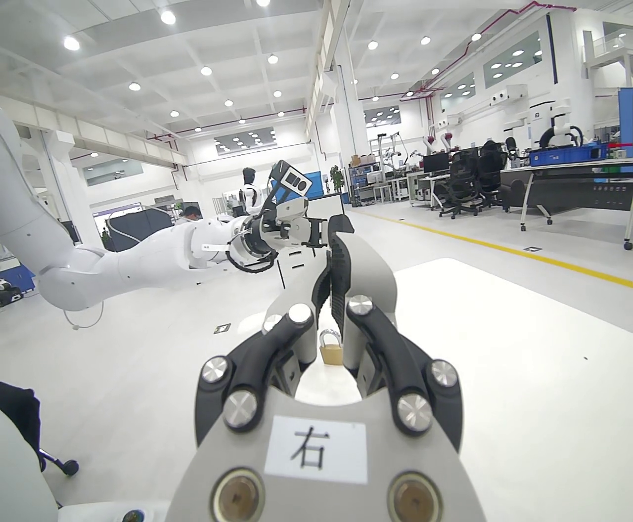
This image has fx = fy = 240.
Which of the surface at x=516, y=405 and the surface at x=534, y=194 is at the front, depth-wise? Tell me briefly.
The surface at x=516, y=405 sits closer.

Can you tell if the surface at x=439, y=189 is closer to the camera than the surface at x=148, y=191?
Yes.

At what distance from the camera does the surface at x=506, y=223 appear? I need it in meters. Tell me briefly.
The camera is 3.03 m from the surface at x=506, y=223.

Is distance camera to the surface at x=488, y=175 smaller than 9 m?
Yes.

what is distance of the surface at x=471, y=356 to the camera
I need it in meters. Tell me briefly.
Somewhere near 0.32 m.

